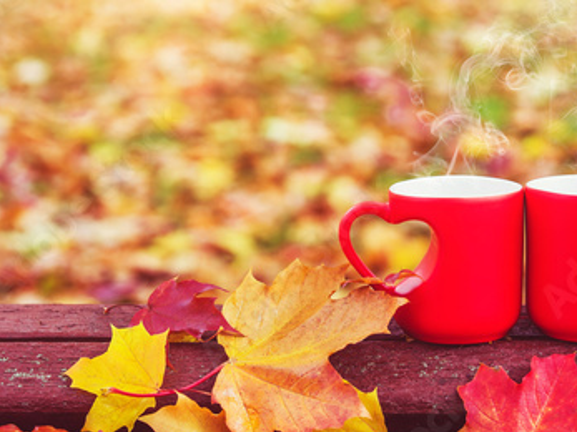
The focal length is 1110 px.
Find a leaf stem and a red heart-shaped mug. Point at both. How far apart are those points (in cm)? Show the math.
Leaf stem: pixel (168, 391), depth ~ 65.1 cm
Red heart-shaped mug: pixel (454, 256), depth ~ 68.2 cm
Offset across the image ~ 18.9 cm
Depth offset = 68.2 - 65.1 = 3.1 cm
Total distance = sqrt(offset across the image**2 + depth offset**2) = sqrt(18.9**2 + 3.1**2) = 19.2 cm
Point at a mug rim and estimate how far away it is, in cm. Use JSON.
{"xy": [456, 186], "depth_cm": 72.4}
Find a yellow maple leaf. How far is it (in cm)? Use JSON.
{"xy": [293, 353], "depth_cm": 65.6}
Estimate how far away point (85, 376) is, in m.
0.655
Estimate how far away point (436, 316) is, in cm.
69.4
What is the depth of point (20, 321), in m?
0.746
